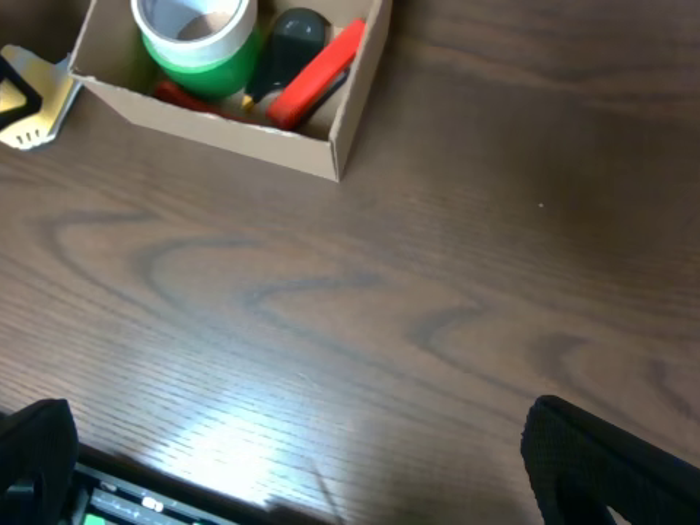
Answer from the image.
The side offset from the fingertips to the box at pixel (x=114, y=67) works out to 14.2cm left.
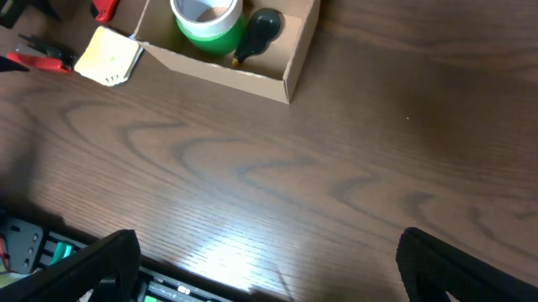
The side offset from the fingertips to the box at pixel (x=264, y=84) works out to 0.4cm left.
